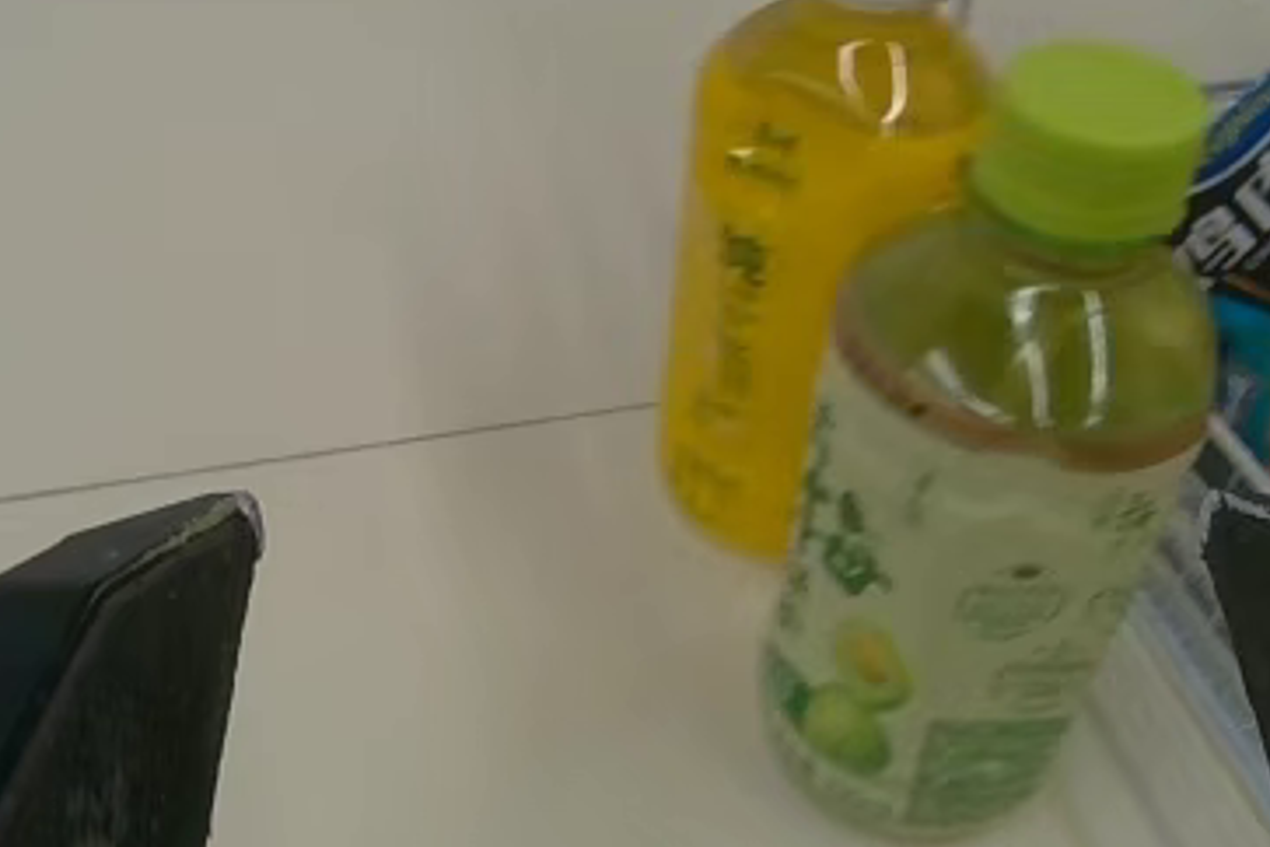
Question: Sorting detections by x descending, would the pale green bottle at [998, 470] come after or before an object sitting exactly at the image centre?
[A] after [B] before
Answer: [B]

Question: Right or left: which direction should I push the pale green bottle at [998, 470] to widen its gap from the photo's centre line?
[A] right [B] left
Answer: [A]

